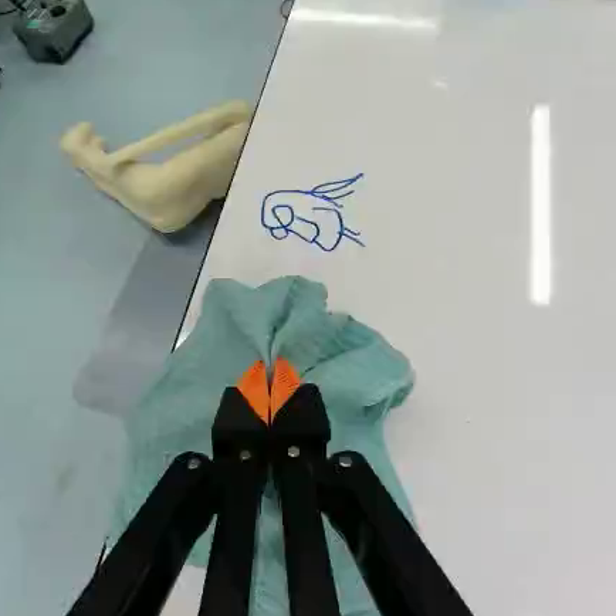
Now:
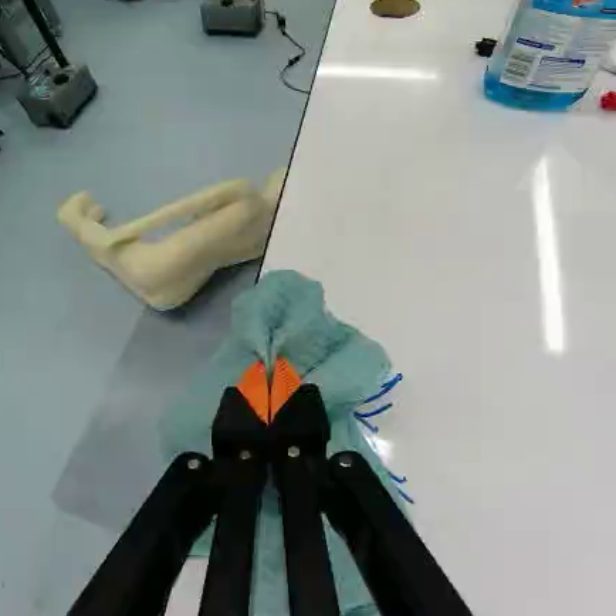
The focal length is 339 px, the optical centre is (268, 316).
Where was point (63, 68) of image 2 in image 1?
[59, 1]
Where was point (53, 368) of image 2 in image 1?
[64, 287]
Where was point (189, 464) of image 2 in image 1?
on the gripper
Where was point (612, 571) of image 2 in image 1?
[501, 273]
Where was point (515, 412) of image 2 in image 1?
[443, 186]
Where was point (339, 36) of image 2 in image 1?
out of view
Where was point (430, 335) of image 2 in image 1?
[386, 142]
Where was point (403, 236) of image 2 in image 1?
[372, 79]
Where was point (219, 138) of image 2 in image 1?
[218, 71]
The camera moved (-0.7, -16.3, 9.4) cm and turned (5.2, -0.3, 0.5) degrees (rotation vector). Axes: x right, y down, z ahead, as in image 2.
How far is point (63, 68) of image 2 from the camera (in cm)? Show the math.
Same point in image 1: (59, 1)
Lens distortion: too large to triangulate
Depth ~ 175.7 cm
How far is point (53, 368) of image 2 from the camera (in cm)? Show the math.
Same point in image 1: (64, 287)
Lens distortion: small
Without the rotation = (64, 287) rotated by (-5.2, 0.3, -0.5) degrees = (67, 320)
Shift in y = 320 - 368 = -48 px
Pixels from centre = 320 - 316 = 4 px
Depth = (focal length * move down - pixels from centre * move ahead) / shift = (339 * (-16.3) - 4 * 9.4) / (-48) = (-5525.7 - 37.6) / (-48) = -5563.3 / (-48) = 115.9 cm
